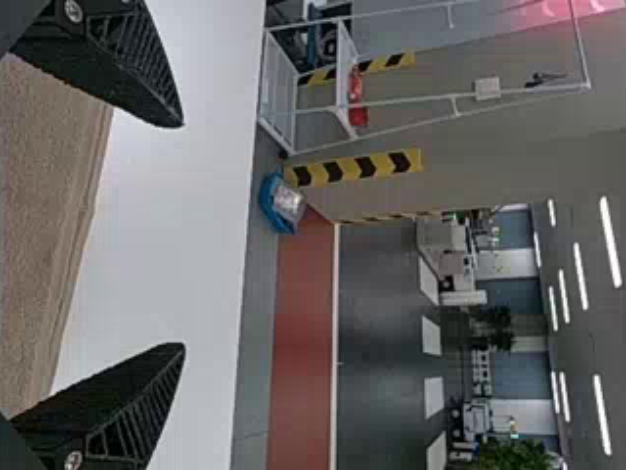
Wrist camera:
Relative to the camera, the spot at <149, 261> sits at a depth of 0.41 m.
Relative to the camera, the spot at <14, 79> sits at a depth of 0.31 m.
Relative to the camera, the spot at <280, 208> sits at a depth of 2.22 m.
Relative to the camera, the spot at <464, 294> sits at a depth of 8.64 m.
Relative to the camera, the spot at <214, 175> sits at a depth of 0.51 m.
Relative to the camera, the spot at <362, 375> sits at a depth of 3.56 m.
